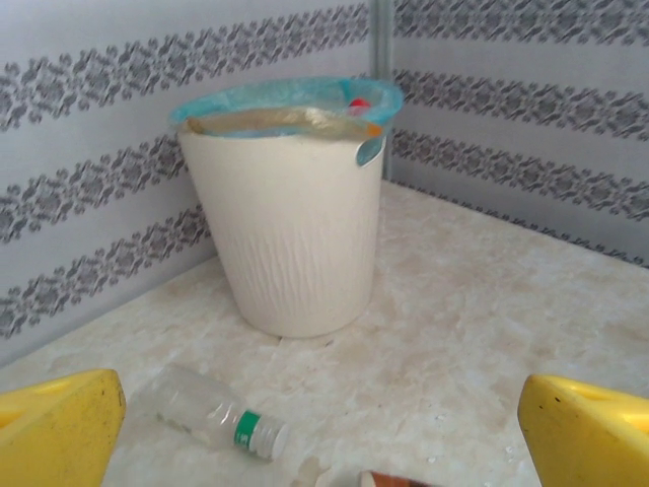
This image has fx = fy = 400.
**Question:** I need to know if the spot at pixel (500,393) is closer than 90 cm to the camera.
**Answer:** yes

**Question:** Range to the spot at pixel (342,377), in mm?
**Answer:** That's 506 mm.

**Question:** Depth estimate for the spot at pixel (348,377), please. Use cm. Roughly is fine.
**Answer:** Approximately 51 cm.

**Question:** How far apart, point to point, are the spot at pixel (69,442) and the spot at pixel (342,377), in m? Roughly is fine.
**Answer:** Looks like 0.46 m.

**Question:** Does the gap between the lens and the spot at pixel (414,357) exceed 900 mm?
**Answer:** no

